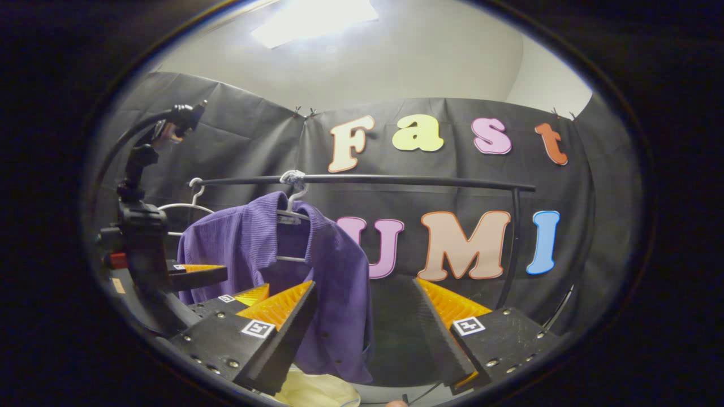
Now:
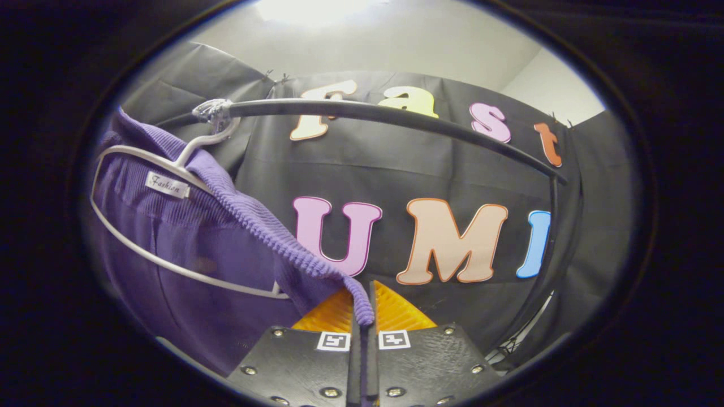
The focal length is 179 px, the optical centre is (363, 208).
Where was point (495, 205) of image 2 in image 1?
[496, 211]
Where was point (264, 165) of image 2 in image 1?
[310, 193]
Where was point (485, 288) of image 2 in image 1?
[498, 284]
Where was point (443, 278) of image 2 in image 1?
[457, 275]
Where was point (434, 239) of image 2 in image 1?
[445, 243]
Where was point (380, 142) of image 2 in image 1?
[398, 169]
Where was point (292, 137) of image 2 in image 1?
[330, 169]
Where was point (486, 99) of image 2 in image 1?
[486, 112]
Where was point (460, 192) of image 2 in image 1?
[465, 203]
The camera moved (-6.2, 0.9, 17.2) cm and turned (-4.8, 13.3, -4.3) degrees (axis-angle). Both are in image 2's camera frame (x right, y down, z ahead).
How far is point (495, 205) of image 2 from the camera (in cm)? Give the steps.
In image 1: (496, 211)
Lens distortion: too large to triangulate
Estimated depth: about 46.7 cm
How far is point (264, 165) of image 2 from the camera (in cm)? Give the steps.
In image 1: (310, 193)
Lens distortion: too large to triangulate
Estimated depth: about 61.0 cm
